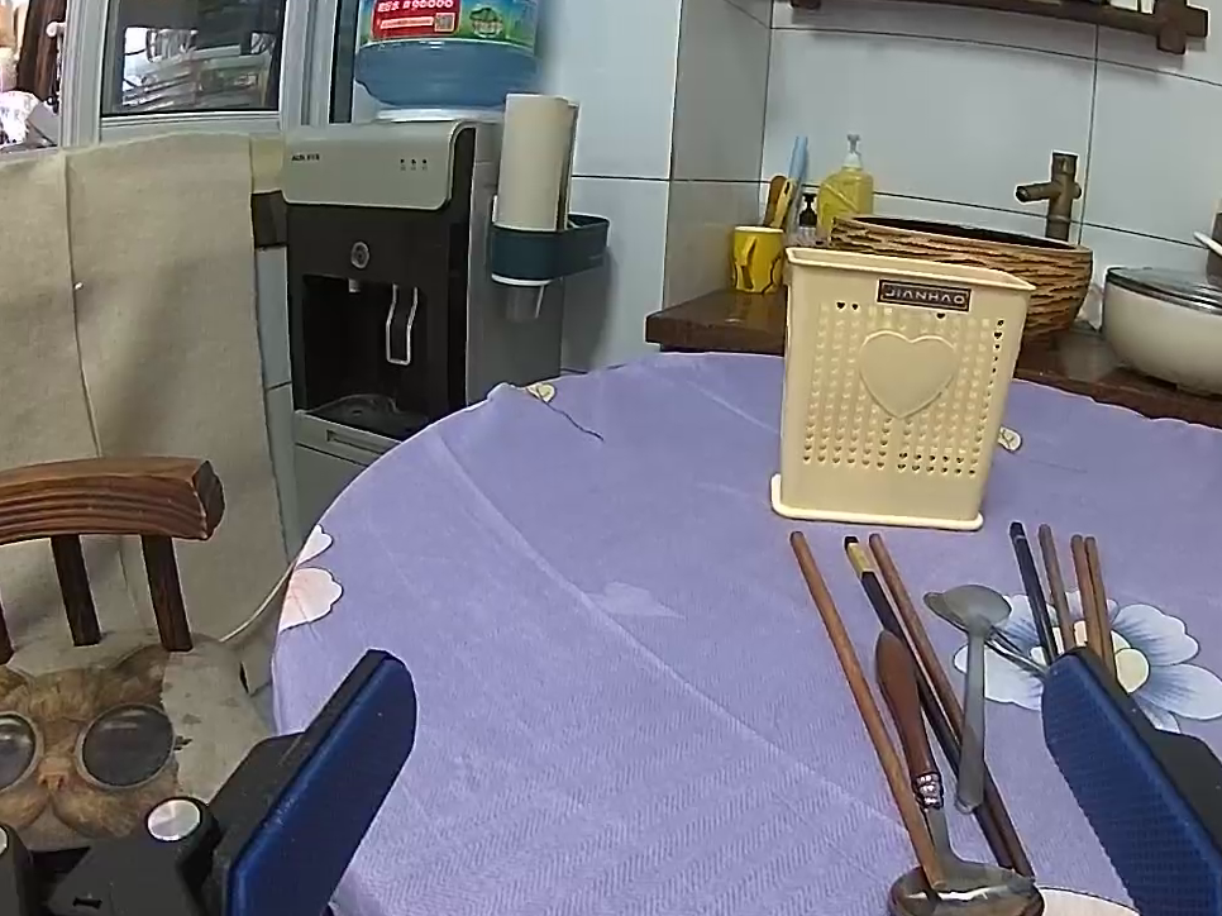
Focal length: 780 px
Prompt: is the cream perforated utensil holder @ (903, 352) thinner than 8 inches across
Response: yes

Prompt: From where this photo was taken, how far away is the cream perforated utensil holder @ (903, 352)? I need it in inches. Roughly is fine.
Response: roughly 17 inches

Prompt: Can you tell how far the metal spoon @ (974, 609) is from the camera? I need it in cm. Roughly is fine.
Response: roughly 36 centimetres

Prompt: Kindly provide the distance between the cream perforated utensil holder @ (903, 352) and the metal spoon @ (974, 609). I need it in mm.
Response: roughly 149 millimetres

